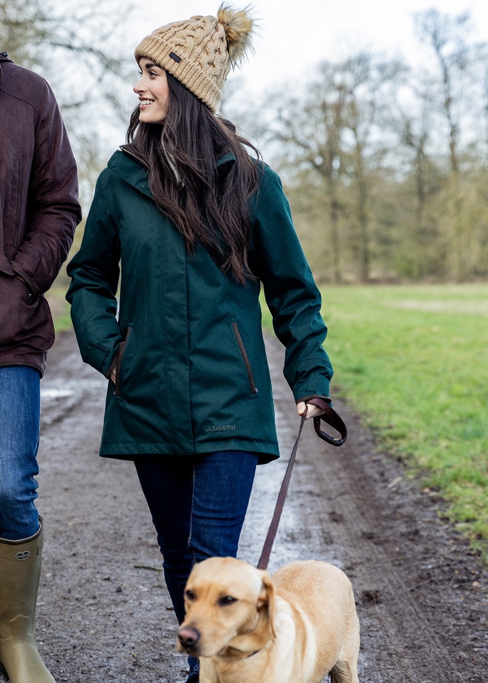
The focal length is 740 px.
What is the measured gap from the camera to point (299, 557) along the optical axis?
14.6 feet

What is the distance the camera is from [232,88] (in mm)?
30703

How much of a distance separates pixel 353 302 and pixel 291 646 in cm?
2650

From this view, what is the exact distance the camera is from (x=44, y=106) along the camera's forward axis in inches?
118

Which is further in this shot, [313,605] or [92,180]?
[92,180]

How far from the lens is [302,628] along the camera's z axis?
226 centimetres

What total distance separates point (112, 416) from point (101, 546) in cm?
233

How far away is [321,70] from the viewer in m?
37.7

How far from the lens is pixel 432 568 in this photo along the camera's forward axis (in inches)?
172

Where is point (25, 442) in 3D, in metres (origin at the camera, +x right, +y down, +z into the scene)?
(-0.82, 0.38, 2.76)

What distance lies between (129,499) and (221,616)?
3985mm

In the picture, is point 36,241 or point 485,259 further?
point 485,259

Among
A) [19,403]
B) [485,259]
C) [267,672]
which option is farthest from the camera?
[485,259]

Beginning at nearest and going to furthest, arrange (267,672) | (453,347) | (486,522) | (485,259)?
(267,672)
(486,522)
(453,347)
(485,259)

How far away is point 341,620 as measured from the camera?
2.51 m

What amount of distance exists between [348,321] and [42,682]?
1754 centimetres

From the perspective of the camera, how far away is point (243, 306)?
272cm

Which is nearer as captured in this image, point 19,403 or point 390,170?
point 19,403

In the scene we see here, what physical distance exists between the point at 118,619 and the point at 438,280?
137 ft

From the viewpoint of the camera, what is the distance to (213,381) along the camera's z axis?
2609 millimetres

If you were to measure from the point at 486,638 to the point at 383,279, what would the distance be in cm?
4191

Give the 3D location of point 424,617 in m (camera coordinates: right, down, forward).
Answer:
(0.90, 1.38, 3.70)

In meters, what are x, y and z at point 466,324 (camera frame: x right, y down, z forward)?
(5.57, -0.43, 18.53)
